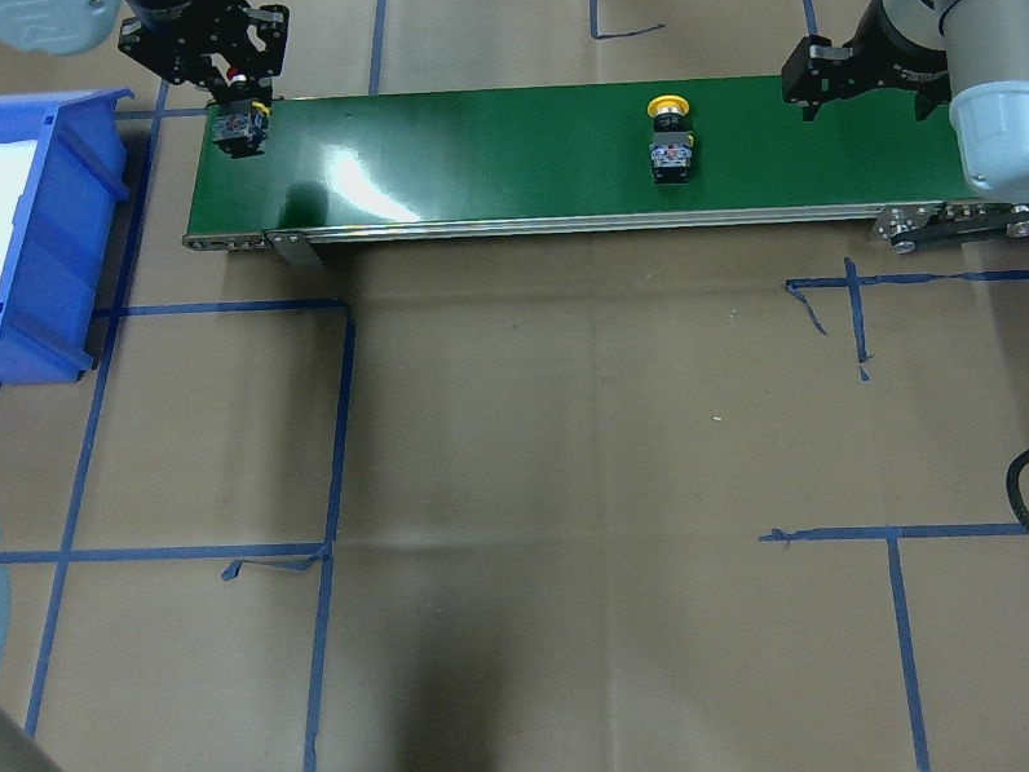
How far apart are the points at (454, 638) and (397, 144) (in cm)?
46.4
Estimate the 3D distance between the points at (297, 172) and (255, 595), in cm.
39.1
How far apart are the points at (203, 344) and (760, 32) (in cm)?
67.5
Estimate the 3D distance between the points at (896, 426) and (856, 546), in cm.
11.6
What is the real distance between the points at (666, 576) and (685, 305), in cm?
25.3
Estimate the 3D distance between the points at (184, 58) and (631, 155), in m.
0.40
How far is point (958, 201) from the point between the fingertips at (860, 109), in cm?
16.1
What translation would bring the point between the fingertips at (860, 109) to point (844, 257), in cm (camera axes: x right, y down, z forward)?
2.8, 11.5, 13.8
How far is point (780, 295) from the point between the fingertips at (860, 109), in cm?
20.3
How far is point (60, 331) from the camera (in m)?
0.84
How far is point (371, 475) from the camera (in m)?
0.82
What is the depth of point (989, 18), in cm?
44.3
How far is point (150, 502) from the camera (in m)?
0.83
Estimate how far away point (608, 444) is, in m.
0.82
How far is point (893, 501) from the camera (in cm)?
78.7
